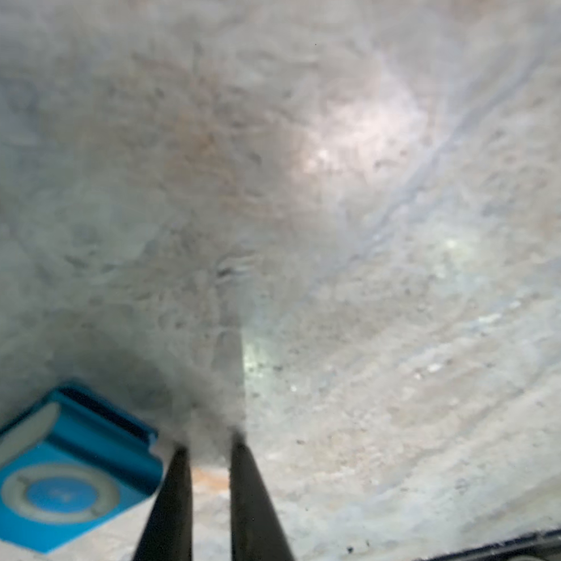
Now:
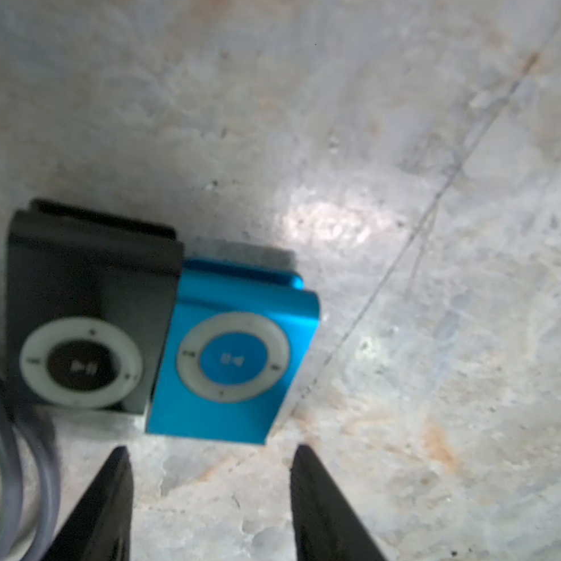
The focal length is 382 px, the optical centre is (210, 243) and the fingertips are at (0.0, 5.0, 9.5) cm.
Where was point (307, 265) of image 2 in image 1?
out of view
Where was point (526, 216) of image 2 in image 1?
[32, 269]
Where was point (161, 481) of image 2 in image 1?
out of view
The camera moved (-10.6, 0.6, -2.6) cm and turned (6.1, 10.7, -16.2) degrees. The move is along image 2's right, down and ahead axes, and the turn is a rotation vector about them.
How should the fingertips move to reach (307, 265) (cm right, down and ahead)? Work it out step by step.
Same point in image 1: out of view, so can't triangulate
Depth ~ 8.1 cm
Right of the camera = (x - centre x) * depth / focal length = (307 - 210) * 8.1 / 382 = 2.1 cm
Down from the camera = (y - centre y) * depth / focal length = (265 - 243) * 8.1 / 382 = 0.5 cm
From the fingertips = (right, down, depth) - fingertips = (2.1, 0.5, 8.1) - (0.0, 5.0, 9.5) = (2.1, -4.5, -1.4) cm
Is that point where the fingertips would close? no
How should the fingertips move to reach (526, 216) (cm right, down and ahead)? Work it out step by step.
Same point in image 1: (32, 269)
Lens distortion: small
Without the rotation = (32, 269) rotated by (-6.1, -10.7, 16.2) degrees = (-71, 247)
Parallax in x = -71 - 526 = -597 px
Pixels from centre = -71 - 210 = -281 px
Depth = (focal length * move right - pixels from centre * move ahead) / parallax = (382 * (-10.6) - (-281) * (-2.6)) / (-597) = (-4049.2 - 730.6) / (-597) = -4779.8 / (-597) = 8.0 cm
Right of the camera = (x - centre x) * depth / focal length = (526 - 210) * 8.0 / 382 = 6.6 cm
Down from the camera = (y - centre y) * depth / focal length = (216 - 243) * 8.0 / 382 = -0.6 cm
From the fingertips = (right, down, depth) - fingertips = (6.6, -0.6, 8.0) - (0.0, 5.0, 9.5) = (6.6, -5.6, -1.5) cm
Is that point where the fingertips would close? no
